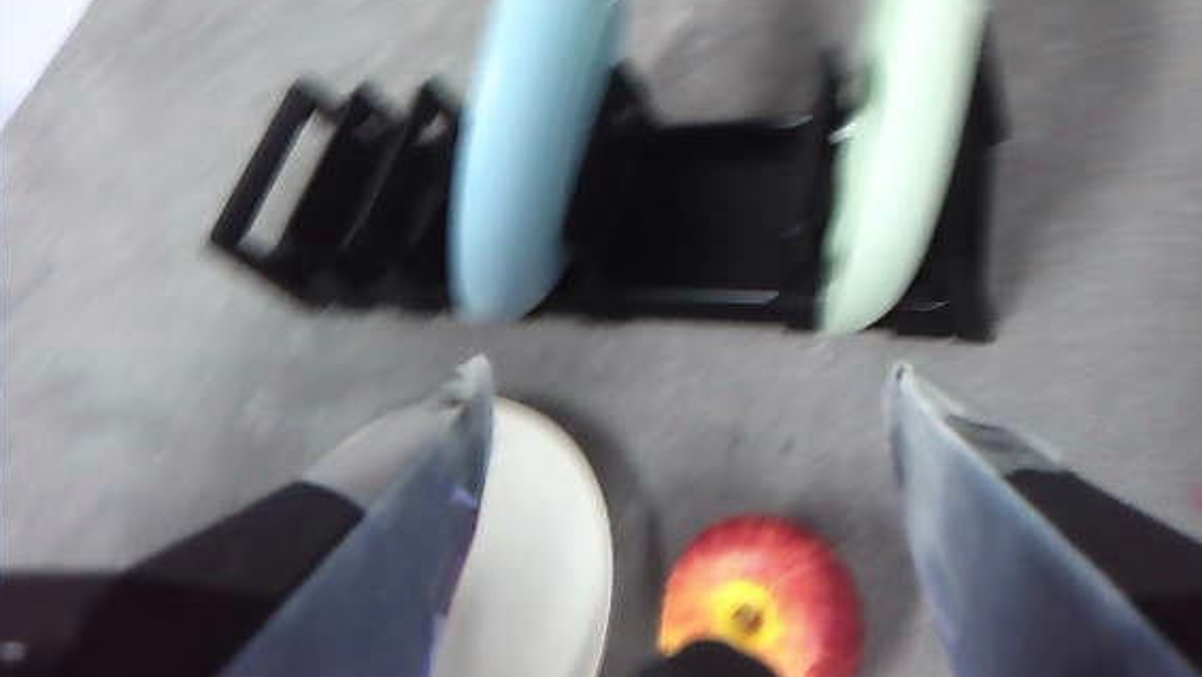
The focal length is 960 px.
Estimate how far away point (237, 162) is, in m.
0.682
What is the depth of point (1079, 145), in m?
0.438
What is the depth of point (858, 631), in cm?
33.1
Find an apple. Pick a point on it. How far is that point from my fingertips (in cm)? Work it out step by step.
Where the fingertips would meet: at (692, 393), depth: about 13.4 cm
Apple: at (758, 584), depth: about 32.7 cm
Forward = object depth - fingertip depth = 32.7 - 13.4 = 19.3 cm
Right of the fingertips: about 2.2 cm
Down from the fingertips: about 10.2 cm
Total distance = sqrt(forward^2 + right^2 + down^2) = sqrt(19.3^2 + 2.2^2 + 10.2^2) = 21.9 cm
